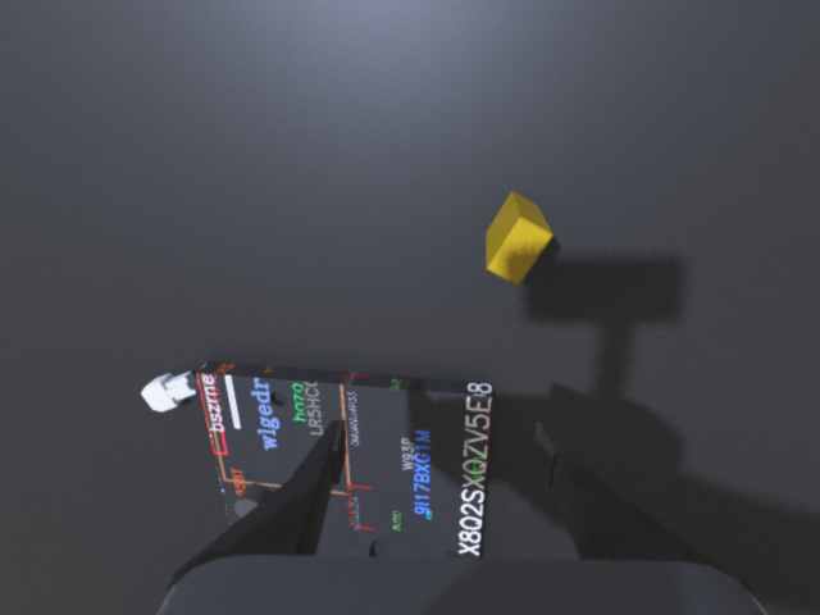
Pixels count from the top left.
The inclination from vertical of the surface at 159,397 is 90 deg.
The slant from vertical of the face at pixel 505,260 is 89 deg.
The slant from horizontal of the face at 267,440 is 0 deg.
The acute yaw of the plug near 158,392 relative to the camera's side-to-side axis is 25 deg.
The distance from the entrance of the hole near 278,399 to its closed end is 4 mm.
